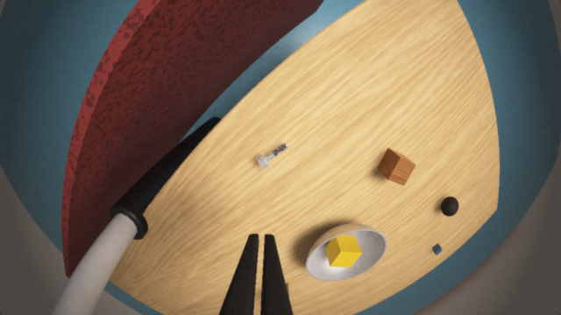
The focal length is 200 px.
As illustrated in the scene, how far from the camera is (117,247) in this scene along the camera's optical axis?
23.4cm

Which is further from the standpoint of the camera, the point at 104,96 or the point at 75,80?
the point at 75,80

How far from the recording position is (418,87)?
0.761 ft

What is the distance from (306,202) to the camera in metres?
0.303

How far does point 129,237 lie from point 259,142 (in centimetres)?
30.0

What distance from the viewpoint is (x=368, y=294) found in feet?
1.518

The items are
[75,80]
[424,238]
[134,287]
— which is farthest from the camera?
[75,80]

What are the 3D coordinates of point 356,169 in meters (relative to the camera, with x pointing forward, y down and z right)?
(0.282, 0.018, 0.113)

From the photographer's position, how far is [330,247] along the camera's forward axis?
32.6 centimetres

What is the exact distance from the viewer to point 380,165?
274 mm

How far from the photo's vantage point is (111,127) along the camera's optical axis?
18.6 cm

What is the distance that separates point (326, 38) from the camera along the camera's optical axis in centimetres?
20.8

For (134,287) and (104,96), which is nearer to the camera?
(104,96)

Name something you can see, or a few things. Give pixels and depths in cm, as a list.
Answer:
- cube (343,251): 29.0 cm
- bolt (265,159): 25.7 cm
- bowl (366,260): 32.7 cm
- block (395,166): 24.1 cm
- ball (450,206): 29.0 cm

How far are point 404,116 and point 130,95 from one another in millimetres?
363

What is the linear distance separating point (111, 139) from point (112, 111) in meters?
0.070

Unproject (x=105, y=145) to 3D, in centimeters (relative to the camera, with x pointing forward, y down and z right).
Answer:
(20.0, -1.6, -24.0)

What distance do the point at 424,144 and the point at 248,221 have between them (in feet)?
1.051
